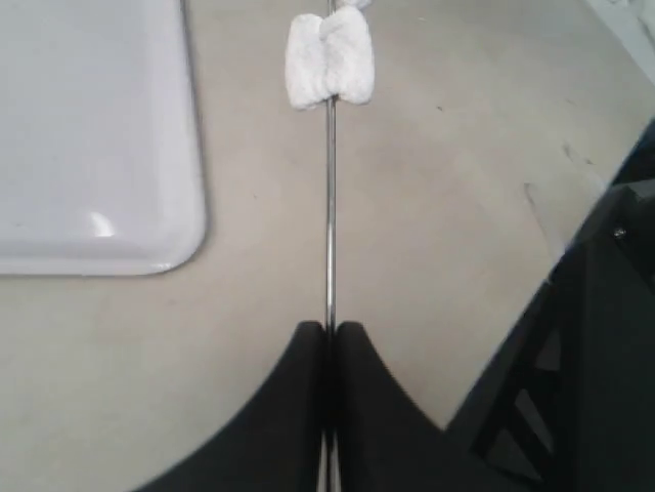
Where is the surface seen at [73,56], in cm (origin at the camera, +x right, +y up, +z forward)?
(-12.7, 8.3, 25.6)

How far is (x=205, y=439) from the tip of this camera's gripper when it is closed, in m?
0.114

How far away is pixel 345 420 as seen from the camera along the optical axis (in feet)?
0.272

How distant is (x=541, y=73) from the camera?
0.538 meters

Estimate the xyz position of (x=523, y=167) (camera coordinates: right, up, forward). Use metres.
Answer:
(0.168, 0.047, 0.431)

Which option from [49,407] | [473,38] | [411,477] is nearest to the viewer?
[411,477]

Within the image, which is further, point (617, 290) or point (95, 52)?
point (617, 290)

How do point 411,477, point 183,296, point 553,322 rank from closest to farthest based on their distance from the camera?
point 411,477 < point 183,296 < point 553,322

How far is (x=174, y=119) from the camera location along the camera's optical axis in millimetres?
269

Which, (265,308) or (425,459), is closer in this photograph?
(425,459)

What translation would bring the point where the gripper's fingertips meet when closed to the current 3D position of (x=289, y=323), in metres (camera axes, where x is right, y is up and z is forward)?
(-0.020, -0.017, 0.128)

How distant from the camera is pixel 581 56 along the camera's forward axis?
2.044ft

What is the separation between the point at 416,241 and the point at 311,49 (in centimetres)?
21.8

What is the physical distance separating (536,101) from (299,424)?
1.637ft

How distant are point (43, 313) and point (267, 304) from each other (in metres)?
0.095

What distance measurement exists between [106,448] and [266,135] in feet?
0.588

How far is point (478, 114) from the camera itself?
1.415 feet

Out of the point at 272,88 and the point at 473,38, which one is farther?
the point at 473,38

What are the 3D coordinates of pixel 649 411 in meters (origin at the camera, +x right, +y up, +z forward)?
(0.211, -0.123, 0.331)

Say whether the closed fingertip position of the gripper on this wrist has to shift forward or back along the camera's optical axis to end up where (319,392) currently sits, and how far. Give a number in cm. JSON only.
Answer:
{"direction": "back", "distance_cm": 2.8}

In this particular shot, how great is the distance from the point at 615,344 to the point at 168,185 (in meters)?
0.309

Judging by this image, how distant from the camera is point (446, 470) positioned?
0.063 metres

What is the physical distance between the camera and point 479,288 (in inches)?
13.00

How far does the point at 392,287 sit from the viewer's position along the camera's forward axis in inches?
11.46

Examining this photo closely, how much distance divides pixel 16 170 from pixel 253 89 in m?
0.140

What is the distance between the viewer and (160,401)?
0.673 feet

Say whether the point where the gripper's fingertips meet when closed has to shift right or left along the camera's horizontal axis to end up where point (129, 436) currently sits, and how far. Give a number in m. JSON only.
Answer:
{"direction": "left", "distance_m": 0.076}
